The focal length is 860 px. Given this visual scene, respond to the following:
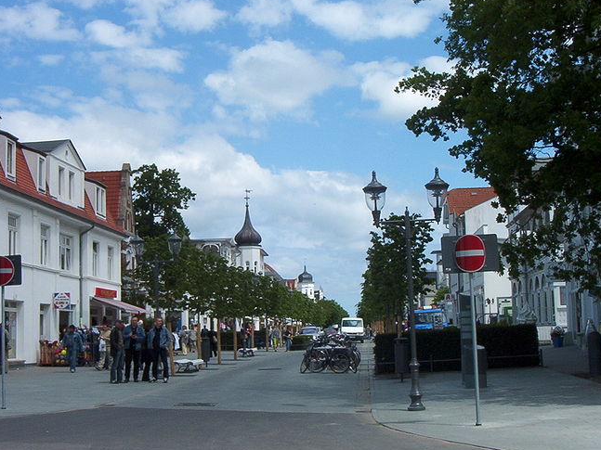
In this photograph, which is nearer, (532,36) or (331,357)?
(532,36)

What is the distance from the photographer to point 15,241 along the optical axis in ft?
111

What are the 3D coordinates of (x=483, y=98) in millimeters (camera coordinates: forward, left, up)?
(16598, -3528, 2435)

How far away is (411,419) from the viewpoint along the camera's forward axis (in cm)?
1387

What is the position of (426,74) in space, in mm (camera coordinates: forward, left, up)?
(19643, -2883, 3435)

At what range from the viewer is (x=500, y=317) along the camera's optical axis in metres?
57.4

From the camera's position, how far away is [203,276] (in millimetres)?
37773

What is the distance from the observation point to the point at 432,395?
1814 centimetres

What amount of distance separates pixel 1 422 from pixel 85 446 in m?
3.96

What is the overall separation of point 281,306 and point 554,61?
45.6 metres

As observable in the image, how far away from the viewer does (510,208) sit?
18.4m

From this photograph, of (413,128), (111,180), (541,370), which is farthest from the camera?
(111,180)

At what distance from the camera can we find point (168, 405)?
1744cm

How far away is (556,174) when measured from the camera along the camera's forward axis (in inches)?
671

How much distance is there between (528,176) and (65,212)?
81.9 feet

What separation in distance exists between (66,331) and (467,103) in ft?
67.1

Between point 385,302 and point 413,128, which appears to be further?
point 385,302

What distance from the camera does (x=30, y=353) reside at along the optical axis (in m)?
34.6

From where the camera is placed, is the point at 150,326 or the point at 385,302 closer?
the point at 150,326

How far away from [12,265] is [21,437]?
17.9 ft

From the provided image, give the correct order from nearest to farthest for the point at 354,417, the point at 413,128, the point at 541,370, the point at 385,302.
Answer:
1. the point at 354,417
2. the point at 413,128
3. the point at 541,370
4. the point at 385,302

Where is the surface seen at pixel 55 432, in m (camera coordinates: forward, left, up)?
(12.31, 3.52, -2.99)

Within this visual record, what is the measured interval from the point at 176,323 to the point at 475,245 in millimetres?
44116
